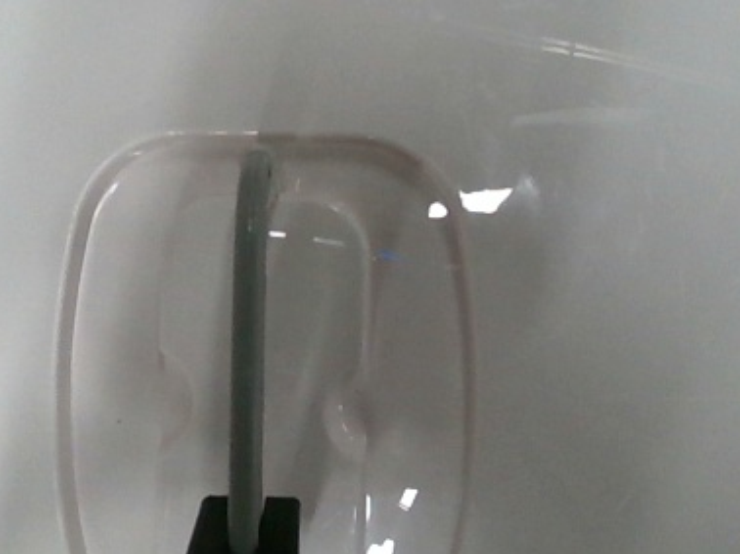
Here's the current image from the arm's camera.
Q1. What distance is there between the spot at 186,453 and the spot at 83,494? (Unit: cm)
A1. 2.9 centimetres.

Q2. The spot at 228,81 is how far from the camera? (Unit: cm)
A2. 19.2 centimetres.

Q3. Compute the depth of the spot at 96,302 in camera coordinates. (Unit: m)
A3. 0.192 metres.

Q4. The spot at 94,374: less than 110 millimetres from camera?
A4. No.

